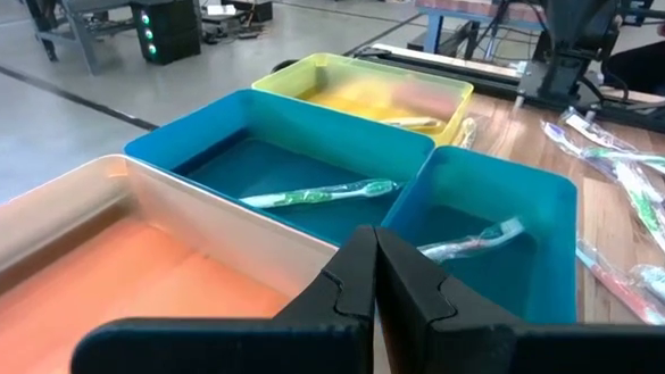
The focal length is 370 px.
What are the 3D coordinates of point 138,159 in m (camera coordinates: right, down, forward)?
(-0.176, -0.025, 0.335)

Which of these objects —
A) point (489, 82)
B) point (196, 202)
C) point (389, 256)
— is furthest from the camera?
point (489, 82)

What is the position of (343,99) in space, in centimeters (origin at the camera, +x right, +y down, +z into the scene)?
(2.0, -15.0, 63.2)

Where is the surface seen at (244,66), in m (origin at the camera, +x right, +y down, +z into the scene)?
(-0.763, -1.052, 3.216)

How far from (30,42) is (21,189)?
2708mm

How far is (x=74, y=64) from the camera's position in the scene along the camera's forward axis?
3181 mm

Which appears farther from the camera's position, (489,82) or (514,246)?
(489,82)

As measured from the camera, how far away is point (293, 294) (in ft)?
0.972

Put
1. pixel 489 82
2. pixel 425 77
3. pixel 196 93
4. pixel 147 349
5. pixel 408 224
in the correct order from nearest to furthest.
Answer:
1. pixel 147 349
2. pixel 408 224
3. pixel 425 77
4. pixel 489 82
5. pixel 196 93

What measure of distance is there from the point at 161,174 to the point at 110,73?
3.330 metres

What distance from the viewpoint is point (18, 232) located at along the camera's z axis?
29.4cm

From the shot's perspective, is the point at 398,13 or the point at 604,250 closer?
the point at 604,250

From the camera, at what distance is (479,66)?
2.466 feet

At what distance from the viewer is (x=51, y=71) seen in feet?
9.908

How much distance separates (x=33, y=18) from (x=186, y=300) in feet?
13.321

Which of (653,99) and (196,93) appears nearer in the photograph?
(653,99)

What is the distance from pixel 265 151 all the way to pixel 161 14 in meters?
3.253

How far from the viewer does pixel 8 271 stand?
29.3cm

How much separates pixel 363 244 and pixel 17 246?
332 mm

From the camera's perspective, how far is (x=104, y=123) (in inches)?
91.86

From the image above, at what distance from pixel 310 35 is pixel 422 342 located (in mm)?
4288

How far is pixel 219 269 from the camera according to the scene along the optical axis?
319 millimetres

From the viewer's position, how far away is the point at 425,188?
36.1 cm
